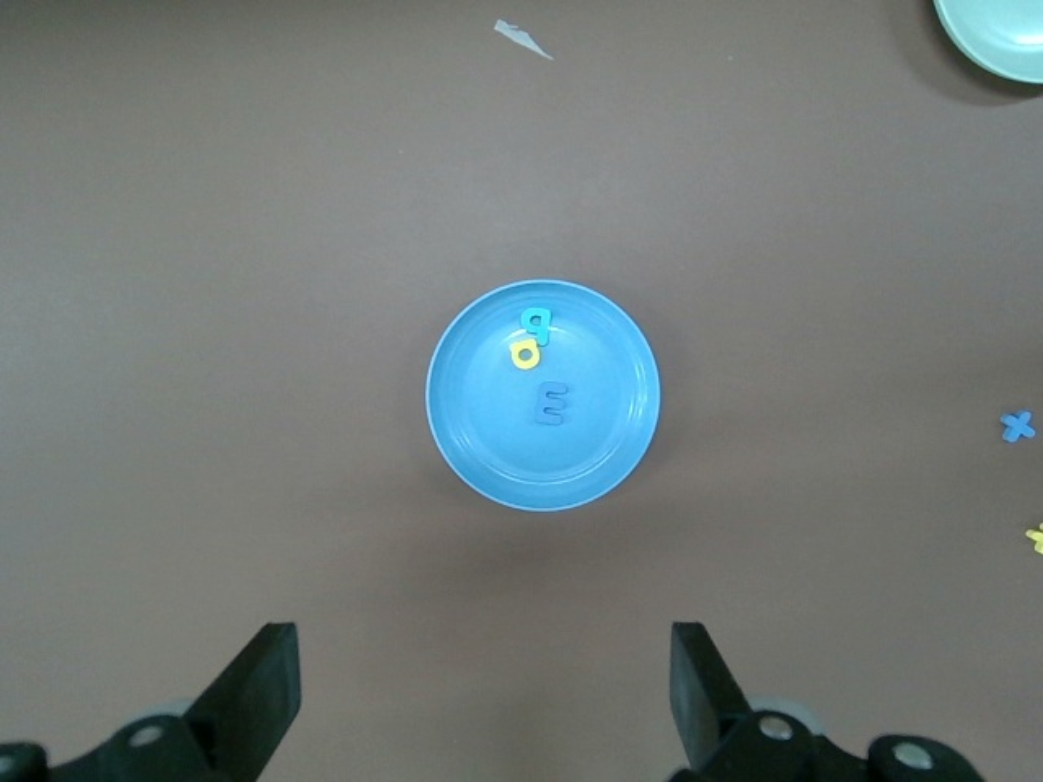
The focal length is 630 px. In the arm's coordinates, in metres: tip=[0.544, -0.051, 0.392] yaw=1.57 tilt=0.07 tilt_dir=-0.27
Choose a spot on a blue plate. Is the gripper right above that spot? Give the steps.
Blue plate: at (541, 424)
Spot straight below the gripper: (523, 399)
Gap right in the image ~ 0.016 m
Gap up in the image ~ -0.023 m
Image right, in the arm's axes = (cos(yaw), sin(yaw)) = (cos(1.57), sin(1.57)) = (0.001, 1.000)
Image up, in the arm's axes = (-sin(yaw), cos(yaw)) = (-1.000, 0.001)
Move = gap right * image right + gap up * image up = 0.016 * (0.001, 1.000) + (-0.023) * (-1.000, 0.001) = (0.023, 0.016) m
Target = tip + move = (0.544, -0.051) + (0.023, 0.016) = (0.567, -0.035) m
Length of the move = sqrt(0.023**2 + 0.016**2) = 0.028 m
Lined up (within 0.02 m)? 0.028 >= 0.02, so no
